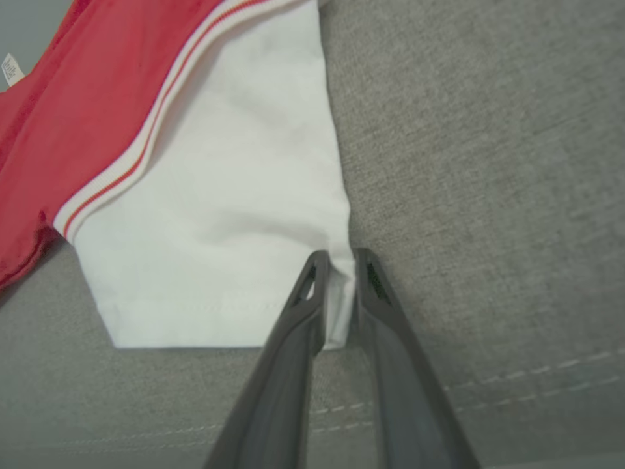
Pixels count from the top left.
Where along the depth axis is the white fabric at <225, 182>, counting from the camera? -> ~11.6 centimetres
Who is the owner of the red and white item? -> The photo cannot tell
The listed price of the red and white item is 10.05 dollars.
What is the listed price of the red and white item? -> The listed price is 10.05 dollars.
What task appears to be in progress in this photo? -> Manipulating or folding cloth
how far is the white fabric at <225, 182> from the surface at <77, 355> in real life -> ~13.1 centimetres
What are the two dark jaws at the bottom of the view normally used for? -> Gripping objects
